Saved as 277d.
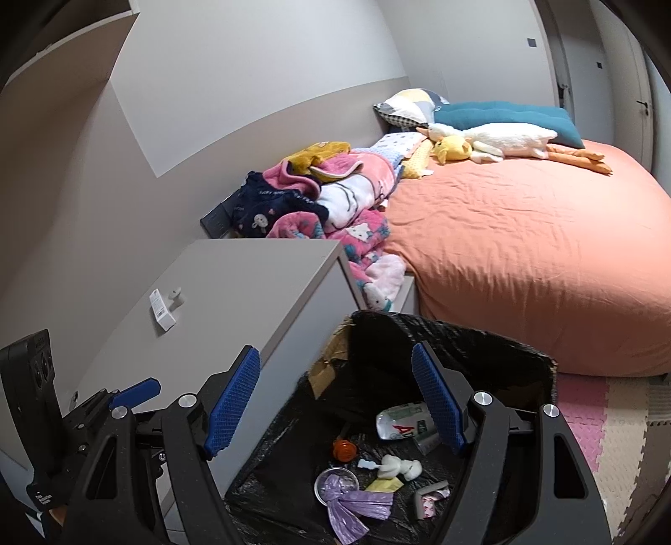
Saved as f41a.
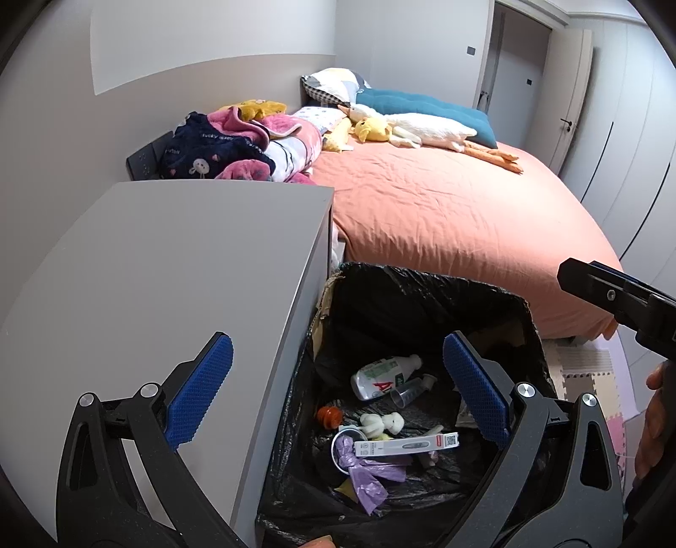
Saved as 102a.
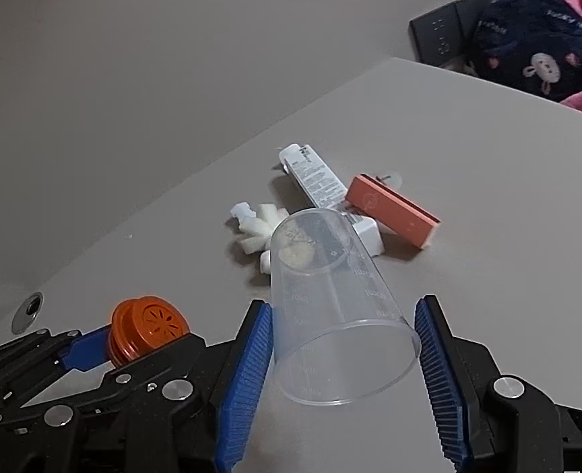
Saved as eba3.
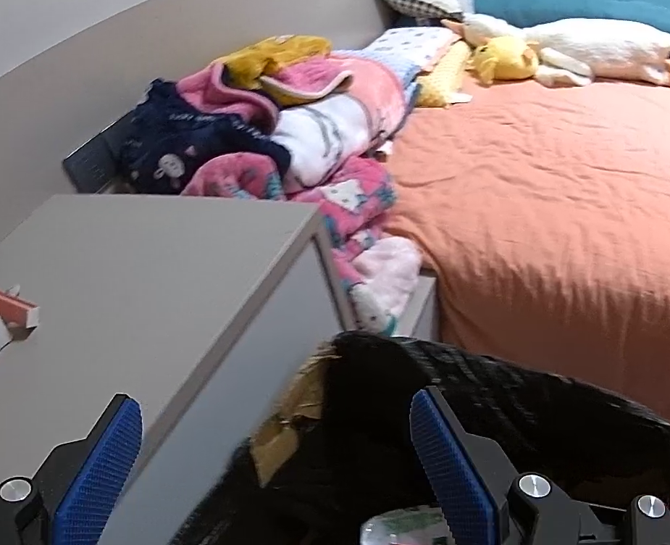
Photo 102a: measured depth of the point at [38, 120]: 0.374 meters
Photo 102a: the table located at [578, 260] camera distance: 0.205 meters
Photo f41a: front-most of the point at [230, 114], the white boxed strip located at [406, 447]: the white boxed strip located at [406, 447]
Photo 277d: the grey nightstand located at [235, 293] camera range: 0.374 meters
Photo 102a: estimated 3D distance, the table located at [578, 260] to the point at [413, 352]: 0.162 meters
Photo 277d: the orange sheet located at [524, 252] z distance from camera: 0.588 meters
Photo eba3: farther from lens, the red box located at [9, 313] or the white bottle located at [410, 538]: the white bottle
